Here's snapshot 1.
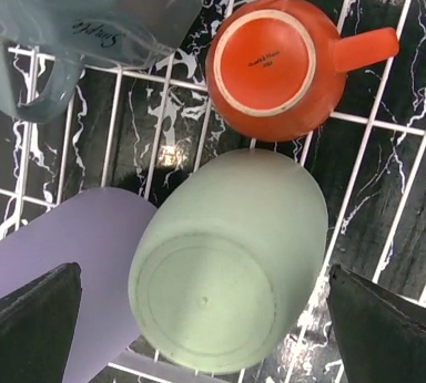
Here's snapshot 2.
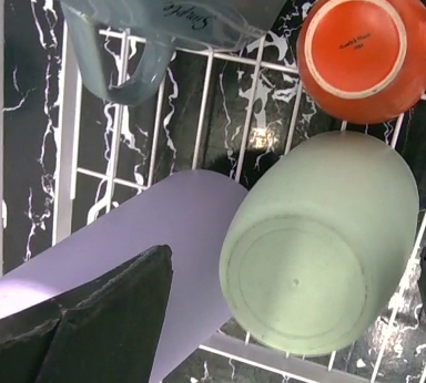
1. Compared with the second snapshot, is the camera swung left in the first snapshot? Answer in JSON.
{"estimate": "no"}
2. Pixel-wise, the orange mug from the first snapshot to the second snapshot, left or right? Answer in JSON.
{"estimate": "right"}
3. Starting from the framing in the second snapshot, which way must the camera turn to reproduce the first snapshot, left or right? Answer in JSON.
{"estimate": "right"}
